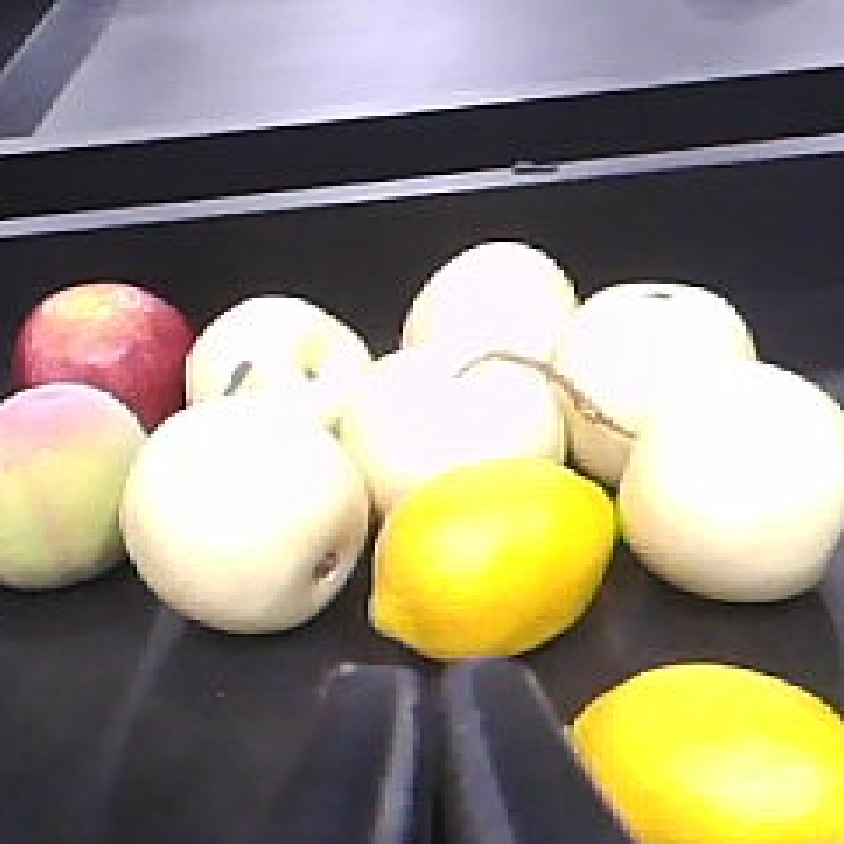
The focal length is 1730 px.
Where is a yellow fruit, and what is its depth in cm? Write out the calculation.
Pixel: (488, 558)
Endpoints: (376, 560), (607, 560)
Apparent size = 607 - 376 = 231 px
Actual size ~ 7.8 cm
Distance = focal length * actual size / apparent size = 1730 * 7.8 / 231 = 58.4 cm
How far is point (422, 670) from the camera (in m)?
0.580
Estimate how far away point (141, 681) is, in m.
0.601
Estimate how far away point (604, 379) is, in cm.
64.5
